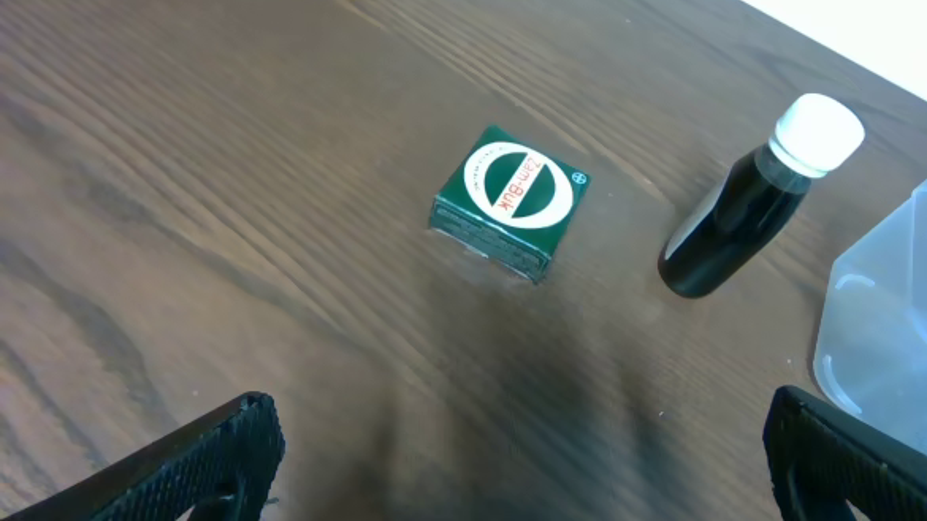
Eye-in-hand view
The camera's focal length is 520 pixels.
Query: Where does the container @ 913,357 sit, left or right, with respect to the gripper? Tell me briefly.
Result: right
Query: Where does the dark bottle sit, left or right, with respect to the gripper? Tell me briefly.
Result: right
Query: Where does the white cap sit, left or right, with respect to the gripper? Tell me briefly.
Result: right
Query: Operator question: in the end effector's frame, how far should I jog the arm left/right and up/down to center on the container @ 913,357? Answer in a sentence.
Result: Move the gripper 17.5 cm right and 7.2 cm down.
